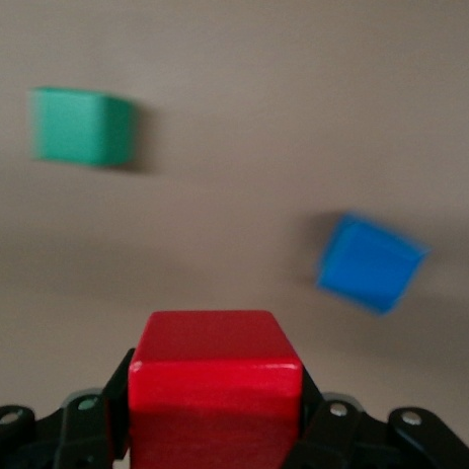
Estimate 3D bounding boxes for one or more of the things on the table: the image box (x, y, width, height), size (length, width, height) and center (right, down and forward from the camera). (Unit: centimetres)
- green block: [30, 87, 107, 79]; [5.6, 4.9, 4.9]; [-10.9, -7.9, 29.2] cm

